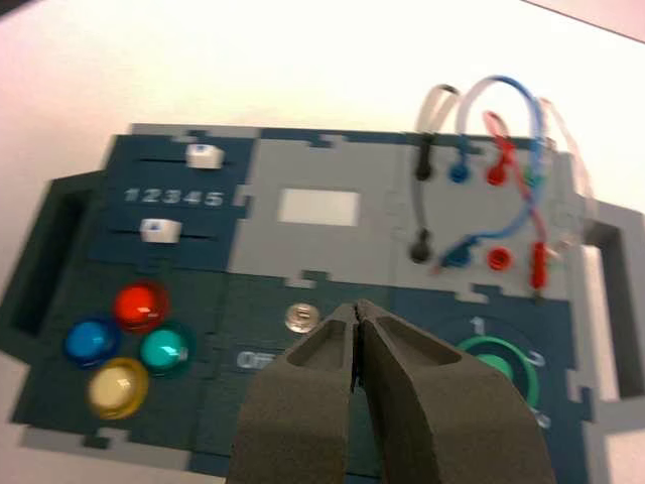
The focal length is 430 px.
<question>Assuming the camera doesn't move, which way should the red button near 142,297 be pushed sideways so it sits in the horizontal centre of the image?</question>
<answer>Right</answer>
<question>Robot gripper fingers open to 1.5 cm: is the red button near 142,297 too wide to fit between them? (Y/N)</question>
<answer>Y</answer>
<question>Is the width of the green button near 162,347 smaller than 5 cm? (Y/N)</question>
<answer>Y</answer>
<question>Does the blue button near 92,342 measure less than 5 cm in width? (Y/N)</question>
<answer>Y</answer>
